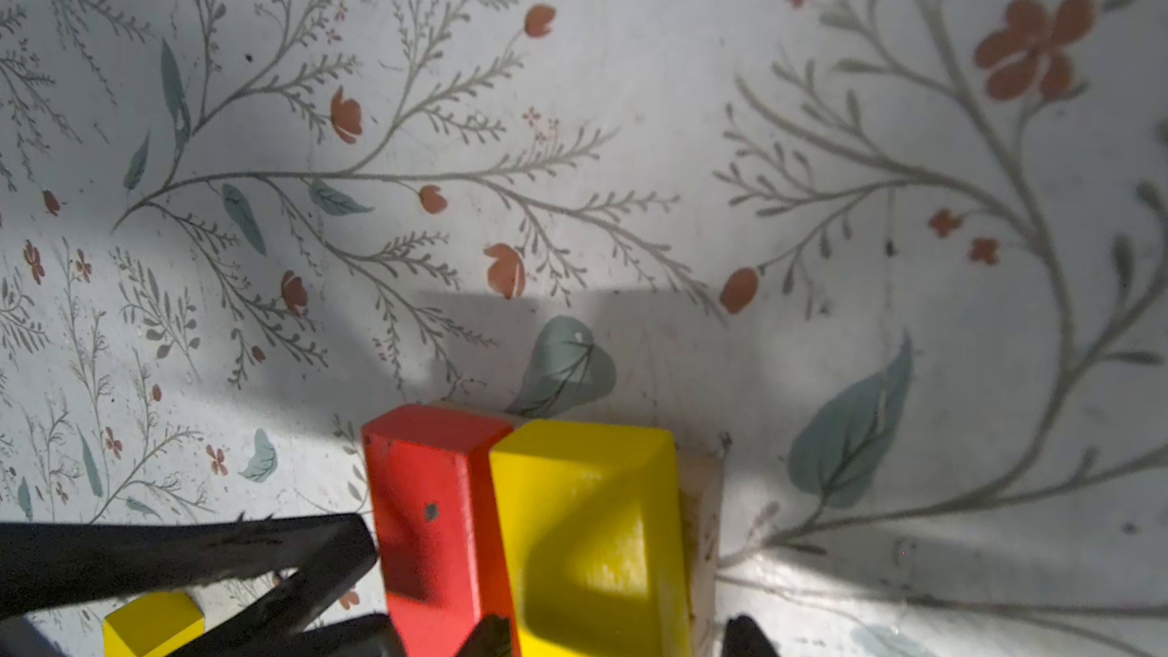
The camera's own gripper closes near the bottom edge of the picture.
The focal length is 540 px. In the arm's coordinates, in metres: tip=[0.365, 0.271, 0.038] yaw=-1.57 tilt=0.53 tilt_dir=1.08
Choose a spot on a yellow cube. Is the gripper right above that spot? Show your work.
Yellow cube: at (159, 621)
Going straight down, the gripper lands at: (611, 645)
Offset right in the picture ≈ -0.225 m
Offset up in the picture ≈ -0.089 m (measured parallel to the ground, though from here the point appears above the landing spot)
Picture right, in the arm's axes = (cos(yaw), sin(yaw)) = (cos(-1.57), sin(-1.57)) = (0.001, -1.000)
Picture up, in the arm's axes = (-sin(yaw), cos(yaw)) = (1.000, 0.001)
Move = offset right * picture right + offset up * picture up = -0.225 * (0.001, -1.000) + (-0.089) * (1.000, 0.001) = (-0.089, 0.225) m
Target = tip + move = (0.365, 0.271) + (-0.089, 0.225) = (0.276, 0.496) m
Length of the move = sqrt((-0.089)^2 + 0.225^2) = 0.242 m
Lined up (within 0.02 m)? 0.242 >= 0.02, so no
